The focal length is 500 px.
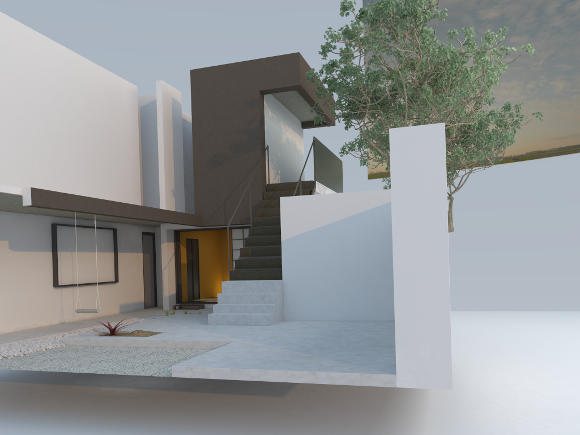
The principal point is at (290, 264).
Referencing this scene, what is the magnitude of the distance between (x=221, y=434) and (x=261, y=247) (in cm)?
512

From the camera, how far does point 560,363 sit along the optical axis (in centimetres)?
822

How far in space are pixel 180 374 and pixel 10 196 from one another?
4116 millimetres

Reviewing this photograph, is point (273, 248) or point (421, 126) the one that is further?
point (273, 248)

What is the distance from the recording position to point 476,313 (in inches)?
622

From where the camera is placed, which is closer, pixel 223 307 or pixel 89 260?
pixel 223 307

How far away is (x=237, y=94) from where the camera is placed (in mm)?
11651

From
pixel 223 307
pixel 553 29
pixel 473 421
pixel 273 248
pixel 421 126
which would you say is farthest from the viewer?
pixel 553 29

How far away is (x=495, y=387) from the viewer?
22.6 ft

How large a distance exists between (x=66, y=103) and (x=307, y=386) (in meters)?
7.90

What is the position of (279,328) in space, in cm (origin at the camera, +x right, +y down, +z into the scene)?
(-17, 102, 803)

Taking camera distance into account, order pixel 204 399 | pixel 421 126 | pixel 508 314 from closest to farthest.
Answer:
pixel 421 126
pixel 204 399
pixel 508 314

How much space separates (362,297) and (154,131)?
26.7 feet

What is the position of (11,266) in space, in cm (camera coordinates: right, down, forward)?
(-508, 3, 911)

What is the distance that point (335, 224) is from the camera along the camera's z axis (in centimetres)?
882

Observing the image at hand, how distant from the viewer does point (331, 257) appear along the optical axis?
884cm

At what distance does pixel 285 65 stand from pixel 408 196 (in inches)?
311

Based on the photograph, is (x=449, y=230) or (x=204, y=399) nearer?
(x=204, y=399)

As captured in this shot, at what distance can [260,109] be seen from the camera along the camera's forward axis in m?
11.6

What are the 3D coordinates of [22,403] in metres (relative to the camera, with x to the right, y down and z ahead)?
(-3.63, 1.89, 6.80)

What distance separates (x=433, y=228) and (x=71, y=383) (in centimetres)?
628

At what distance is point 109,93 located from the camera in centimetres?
1191

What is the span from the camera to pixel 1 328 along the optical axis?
889 centimetres
